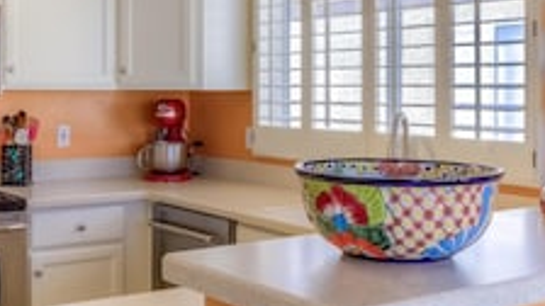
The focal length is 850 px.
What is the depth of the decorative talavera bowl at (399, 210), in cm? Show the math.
Opposite edges: (304, 209), (494, 209)
Physical size: about 26.0 cm
Size in pixels = 494 - 304 = 190 px
Distance from the camera = focal length * physical size / size in pixels = 850 * 26.0 / 190 = 116.3 cm
